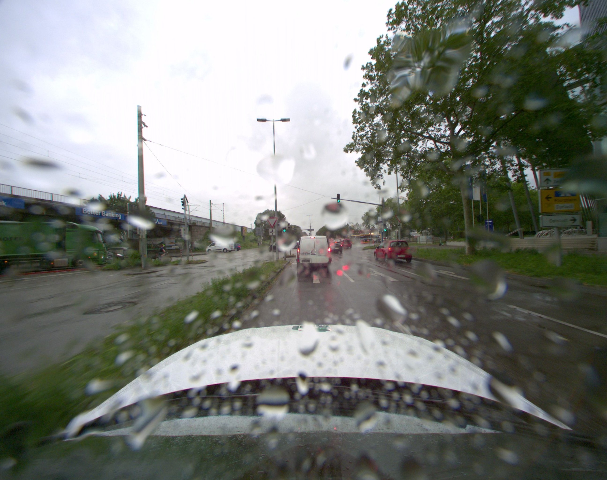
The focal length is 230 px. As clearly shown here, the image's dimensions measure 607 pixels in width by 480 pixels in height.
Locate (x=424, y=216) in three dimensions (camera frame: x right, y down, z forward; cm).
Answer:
(2280, -430, 4424)

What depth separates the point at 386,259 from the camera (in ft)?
48.5

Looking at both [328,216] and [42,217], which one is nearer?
[328,216]

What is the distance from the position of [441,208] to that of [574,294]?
37.4m

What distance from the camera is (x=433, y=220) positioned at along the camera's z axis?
51381 millimetres

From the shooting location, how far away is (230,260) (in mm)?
20624

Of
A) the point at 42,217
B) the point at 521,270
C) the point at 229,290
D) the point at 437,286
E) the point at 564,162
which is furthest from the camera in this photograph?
the point at 42,217

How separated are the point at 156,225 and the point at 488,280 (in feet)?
157

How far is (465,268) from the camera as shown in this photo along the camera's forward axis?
11.1 metres

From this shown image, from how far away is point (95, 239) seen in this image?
1962 cm

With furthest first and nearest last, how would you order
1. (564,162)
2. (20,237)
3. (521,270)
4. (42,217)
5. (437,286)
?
(42,217), (20,237), (564,162), (521,270), (437,286)

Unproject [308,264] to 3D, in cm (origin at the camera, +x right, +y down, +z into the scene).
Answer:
(4, 119, 1066)

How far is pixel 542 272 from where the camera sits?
7.89 metres

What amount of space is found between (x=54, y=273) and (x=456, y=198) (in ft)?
177

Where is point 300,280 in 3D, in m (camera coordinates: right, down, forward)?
(-0.33, 1.95, 10.64)

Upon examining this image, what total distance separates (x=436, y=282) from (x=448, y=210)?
48.4 meters

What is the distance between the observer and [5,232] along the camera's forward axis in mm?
16704

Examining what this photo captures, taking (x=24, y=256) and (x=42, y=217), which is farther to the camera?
(x=42, y=217)

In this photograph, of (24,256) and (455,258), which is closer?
(455,258)

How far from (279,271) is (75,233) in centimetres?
1991

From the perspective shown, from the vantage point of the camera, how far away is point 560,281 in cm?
697

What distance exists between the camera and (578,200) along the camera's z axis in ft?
28.7

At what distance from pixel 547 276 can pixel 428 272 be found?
371 cm
